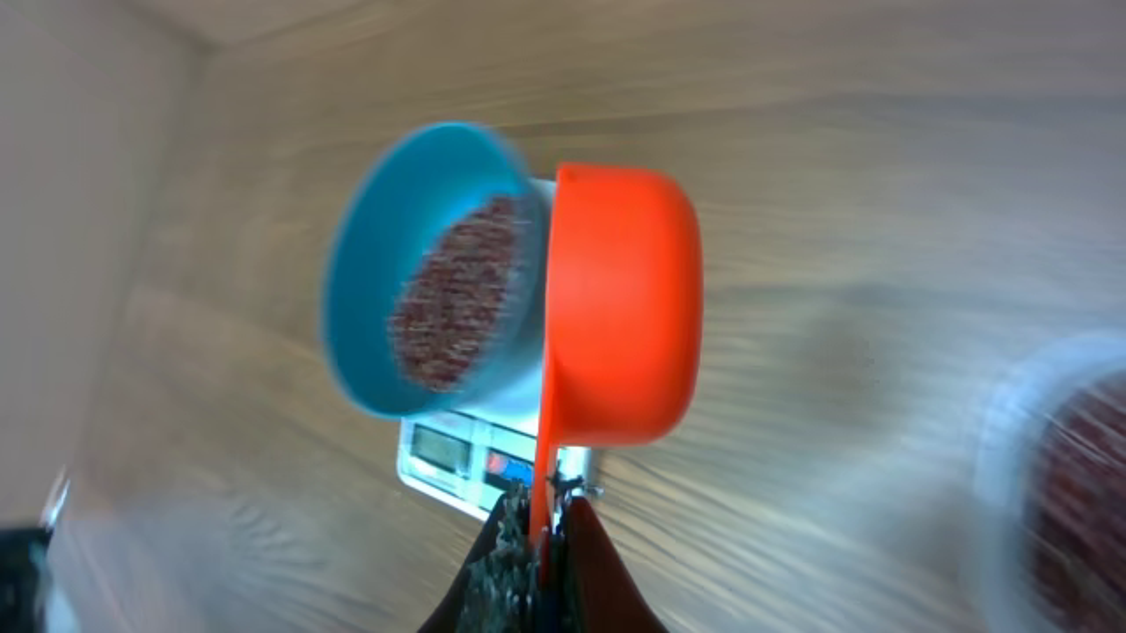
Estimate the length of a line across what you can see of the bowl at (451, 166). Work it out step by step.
Actual size ~ 16.5 cm
Opposite edges: (429, 412), (440, 124)
Size in pixels = sqrt((440 - 429)**2 + (412 - 124)**2) = 288 px
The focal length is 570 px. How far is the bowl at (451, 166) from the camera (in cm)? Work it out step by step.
Depth = focal length * actual size / size in pixels = 570 * 16.5 / 288 = 32.7 cm
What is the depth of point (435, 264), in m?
0.381
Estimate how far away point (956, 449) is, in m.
0.241
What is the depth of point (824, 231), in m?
0.292
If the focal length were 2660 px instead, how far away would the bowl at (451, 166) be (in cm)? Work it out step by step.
Depth = focal length * actual size / size in pixels = 2660 * 16.5 / 288 = 152.4 cm
